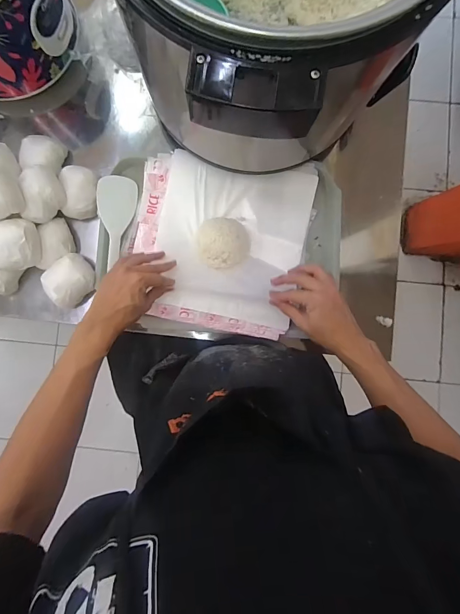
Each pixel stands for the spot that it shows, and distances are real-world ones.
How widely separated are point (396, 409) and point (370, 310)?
211mm

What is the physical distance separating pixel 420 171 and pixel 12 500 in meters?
1.935

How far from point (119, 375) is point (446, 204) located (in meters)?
1.256

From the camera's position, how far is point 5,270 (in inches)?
20.47

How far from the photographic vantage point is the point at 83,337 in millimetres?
429

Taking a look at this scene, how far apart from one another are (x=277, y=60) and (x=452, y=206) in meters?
1.215

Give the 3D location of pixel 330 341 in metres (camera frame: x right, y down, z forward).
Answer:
(0.133, 0.039, 0.472)

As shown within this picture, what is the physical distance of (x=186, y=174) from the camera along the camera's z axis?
1.812 feet

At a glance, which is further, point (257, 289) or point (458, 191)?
point (458, 191)

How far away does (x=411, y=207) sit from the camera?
1.387 metres

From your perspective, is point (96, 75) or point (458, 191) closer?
point (96, 75)

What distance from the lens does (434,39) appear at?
1401 mm

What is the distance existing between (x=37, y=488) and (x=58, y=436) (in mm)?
50

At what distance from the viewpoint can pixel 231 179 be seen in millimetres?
566

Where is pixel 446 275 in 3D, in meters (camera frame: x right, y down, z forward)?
(0.890, -0.150, 1.436)

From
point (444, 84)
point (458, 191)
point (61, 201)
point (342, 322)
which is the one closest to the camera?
point (342, 322)

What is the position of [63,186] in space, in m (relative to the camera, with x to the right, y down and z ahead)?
(-0.277, -0.204, 0.518)

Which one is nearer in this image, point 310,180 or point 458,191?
point 310,180

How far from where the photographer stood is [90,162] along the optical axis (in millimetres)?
816

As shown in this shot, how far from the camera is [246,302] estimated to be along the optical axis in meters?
0.581

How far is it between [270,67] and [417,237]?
135.0cm

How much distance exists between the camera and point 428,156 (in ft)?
5.159

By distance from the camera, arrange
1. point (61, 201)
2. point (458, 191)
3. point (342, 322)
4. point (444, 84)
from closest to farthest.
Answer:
1. point (342, 322)
2. point (61, 201)
3. point (458, 191)
4. point (444, 84)
